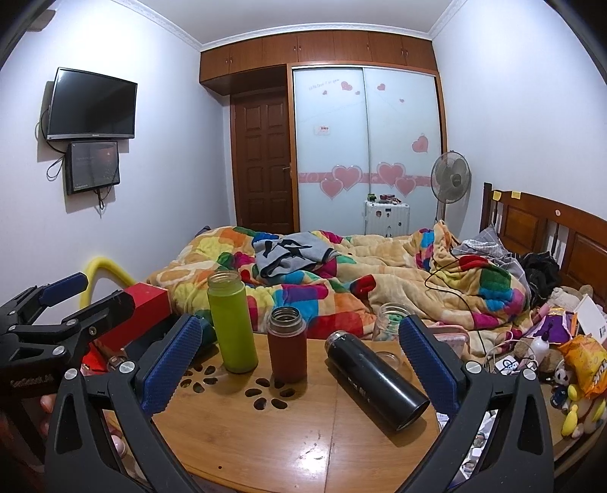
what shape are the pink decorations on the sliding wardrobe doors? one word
hearts

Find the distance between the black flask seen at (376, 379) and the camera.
The depth is 0.3m.

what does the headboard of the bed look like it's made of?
it looks like it's made of dark brown wood.

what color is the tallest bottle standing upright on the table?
yellowish green

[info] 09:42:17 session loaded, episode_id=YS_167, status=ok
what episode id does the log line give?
YS_167

